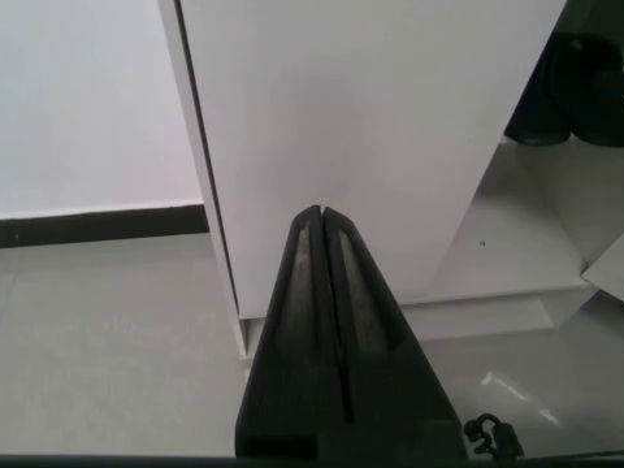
Is the tiled floor at x=42, y=338 more than 20 centimeters from where the picture was taken? Answer yes or no.
yes
Can you tell if the point at x=564, y=180 is more than 30 centimeters away from the camera? Answer yes or no.
yes
Give me the range from the camera to the black slippers at x=581, y=91. Give it in centimetres.
That's 32.8 centimeters.
Give me the range from the camera to the point at x=320, y=90. Give it in centimetres.
It's 25.0 centimeters away.
Based on this photo, what's the distance between the point at x=320, y=90 and the black slippers at x=581, y=91, in centimetres?
Estimated: 21.3 centimeters.
How far does the point at x=333, y=112 lie from the point of view of this shot, in centimetres?
It's about 26.3 centimeters away.
whats closer to the camera the point at x=212, y=74 or the point at x=57, y=161
Looks like the point at x=212, y=74.
Depth to the point at x=583, y=441, please. Give it in centimetres.
It's roughly 50.8 centimeters from the lens.
